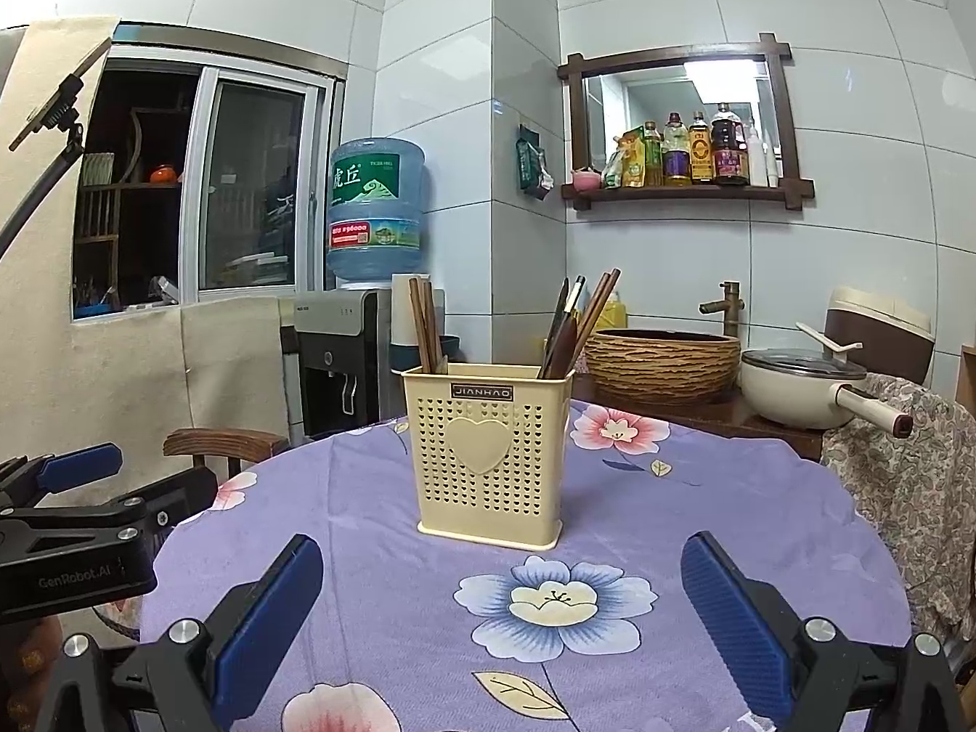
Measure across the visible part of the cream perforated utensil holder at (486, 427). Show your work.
True span ≈ 13.4 cm
Edges: (412, 449), (562, 460)
Span in pixels = √((562 − 412)² + (460 − 449)²) = 150 px
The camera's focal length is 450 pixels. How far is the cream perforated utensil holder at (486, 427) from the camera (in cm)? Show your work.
Depth = focal length × true span / span in pixels = 450 × 13.4 / 150 = 40.2 cm
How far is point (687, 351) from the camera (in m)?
0.852
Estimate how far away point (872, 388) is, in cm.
63.6
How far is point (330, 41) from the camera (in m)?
1.025
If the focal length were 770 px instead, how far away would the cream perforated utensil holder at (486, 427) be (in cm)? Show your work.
Depth = focal length × true span / span in pixels = 770 × 13.4 / 150 = 68.8 cm
